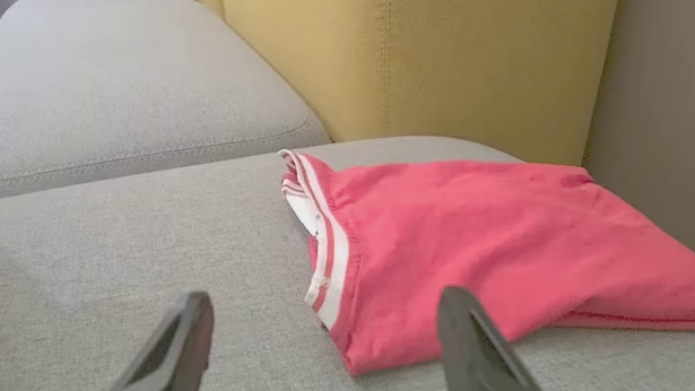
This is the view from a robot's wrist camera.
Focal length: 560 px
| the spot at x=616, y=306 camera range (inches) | 10 |
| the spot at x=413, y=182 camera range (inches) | 14 |
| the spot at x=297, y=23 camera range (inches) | 32 |
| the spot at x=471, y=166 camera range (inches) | 15 |
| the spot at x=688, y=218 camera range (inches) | 25 |
